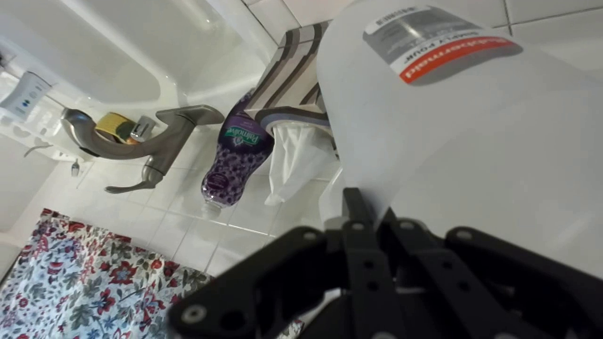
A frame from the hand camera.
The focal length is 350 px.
Point to the Palmolive bottle. (239, 141)
How far are the point at (202, 155) and the point at (438, 289) from each other in mm? Reply in plain English. Straight-line distance, the point at (202, 155) to the point at (438, 289): 808 millimetres.
In this picture, how far from the camera is the metal faucet in mm? Reply in plain English. The z-distance from the camera to the metal faucet is 751 millimetres.
Give me the range from the camera to the point at (8, 208). In mm, please. Reply in plain English. From where the picture was taken, the point at (8, 208) is about 1389 millimetres away.
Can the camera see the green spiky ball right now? No.
